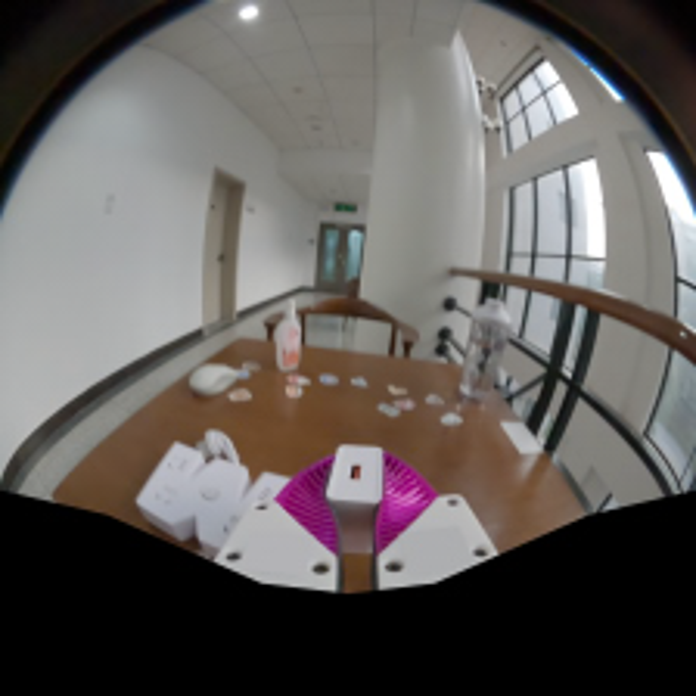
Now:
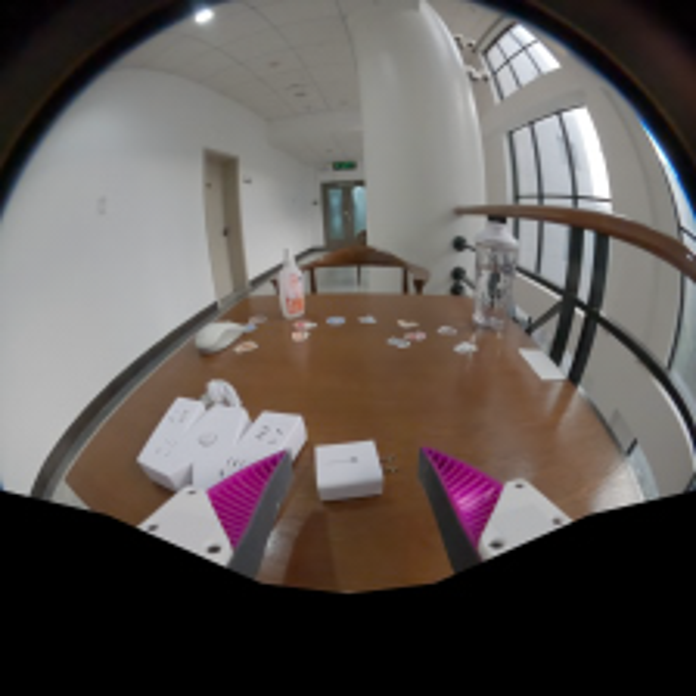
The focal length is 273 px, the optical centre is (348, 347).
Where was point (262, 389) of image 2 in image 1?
[258, 446]
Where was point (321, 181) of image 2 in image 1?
[321, 221]
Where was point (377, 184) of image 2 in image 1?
[377, 236]
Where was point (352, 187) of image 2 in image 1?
[350, 231]
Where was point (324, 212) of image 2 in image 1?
[319, 253]
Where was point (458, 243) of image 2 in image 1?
[448, 304]
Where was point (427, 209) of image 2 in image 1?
[422, 267]
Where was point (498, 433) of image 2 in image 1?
[476, 504]
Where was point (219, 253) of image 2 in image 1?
[212, 278]
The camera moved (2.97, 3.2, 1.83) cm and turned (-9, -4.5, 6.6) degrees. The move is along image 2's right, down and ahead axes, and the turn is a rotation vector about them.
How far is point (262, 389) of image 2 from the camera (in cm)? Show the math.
Match in image 1: (258, 446)
Lens distortion: too large to triangulate
Depth by eye ≈ 33.6 cm
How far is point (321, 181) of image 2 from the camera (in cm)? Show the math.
Match in image 1: (321, 221)
Lens distortion: too large to triangulate
Depth by eye ≈ 635.8 cm
